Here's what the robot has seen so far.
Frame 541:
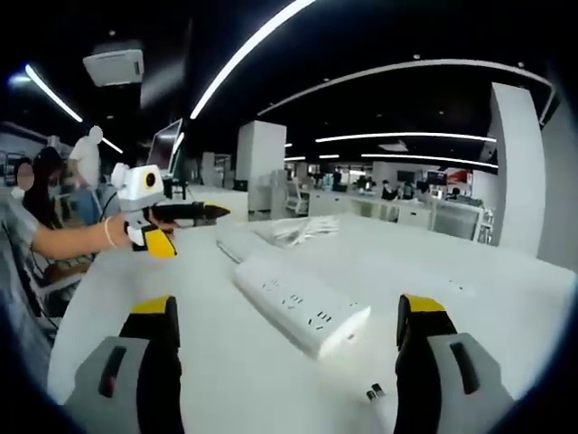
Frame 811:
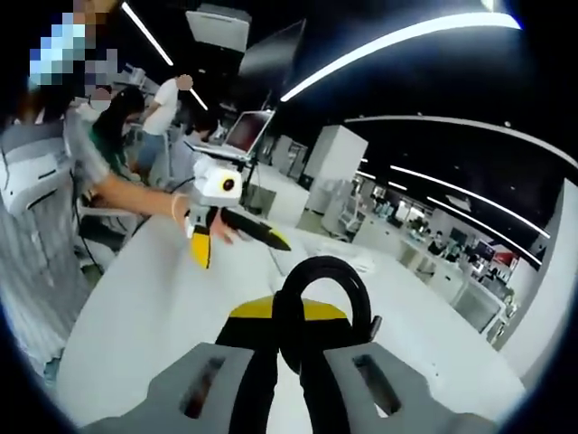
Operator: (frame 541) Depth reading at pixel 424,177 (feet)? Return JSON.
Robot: {"result_ft": 13.1}
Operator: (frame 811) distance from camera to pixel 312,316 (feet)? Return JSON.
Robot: {"result_ft": 0.3}
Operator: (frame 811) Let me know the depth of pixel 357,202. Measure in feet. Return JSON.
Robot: {"result_ft": 11.0}
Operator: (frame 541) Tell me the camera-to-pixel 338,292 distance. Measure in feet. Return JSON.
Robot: {"result_ft": 0.7}
